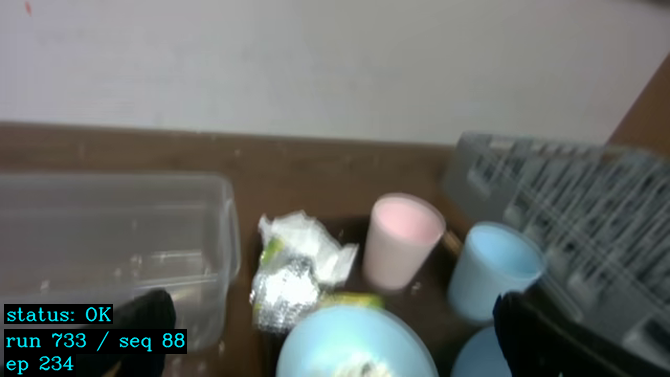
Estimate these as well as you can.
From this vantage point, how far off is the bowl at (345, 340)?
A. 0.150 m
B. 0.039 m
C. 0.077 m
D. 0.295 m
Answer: D.
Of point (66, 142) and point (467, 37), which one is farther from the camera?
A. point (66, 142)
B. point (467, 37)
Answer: B.
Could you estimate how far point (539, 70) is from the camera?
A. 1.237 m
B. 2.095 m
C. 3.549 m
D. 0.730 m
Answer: D.
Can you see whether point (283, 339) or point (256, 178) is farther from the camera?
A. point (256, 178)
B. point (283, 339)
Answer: A.
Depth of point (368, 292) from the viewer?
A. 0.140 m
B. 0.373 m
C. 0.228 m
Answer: B.
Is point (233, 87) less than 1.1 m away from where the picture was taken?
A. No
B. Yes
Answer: B.
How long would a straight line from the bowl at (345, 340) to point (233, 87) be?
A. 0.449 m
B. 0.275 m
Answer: A.
